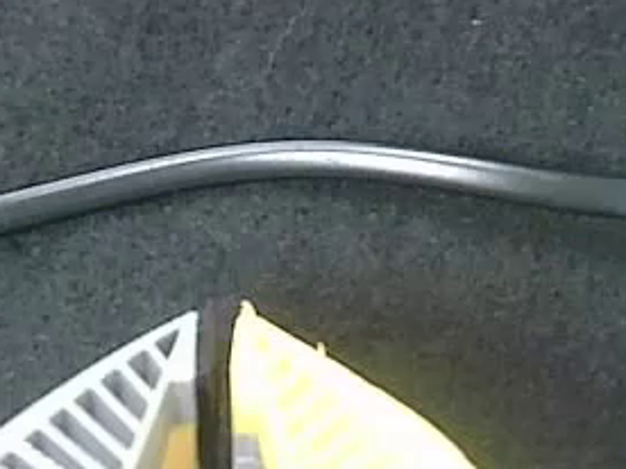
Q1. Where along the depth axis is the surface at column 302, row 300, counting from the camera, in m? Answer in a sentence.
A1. The camera is separated from the surface at column 302, row 300 by 0.110 metres.

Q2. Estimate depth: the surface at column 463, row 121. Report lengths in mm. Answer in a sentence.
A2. The surface at column 463, row 121 has a depth from the camera of 111 millimetres.

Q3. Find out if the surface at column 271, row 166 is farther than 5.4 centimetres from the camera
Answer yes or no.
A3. Yes.

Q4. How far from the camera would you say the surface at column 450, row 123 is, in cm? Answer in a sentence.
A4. From the lens, the surface at column 450, row 123 is about 11.1 centimetres away.

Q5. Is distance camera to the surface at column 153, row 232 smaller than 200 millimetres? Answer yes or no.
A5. Yes.

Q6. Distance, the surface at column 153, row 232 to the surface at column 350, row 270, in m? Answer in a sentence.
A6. As the crow flies, the surface at column 153, row 232 to the surface at column 350, row 270 is 0.022 metres.

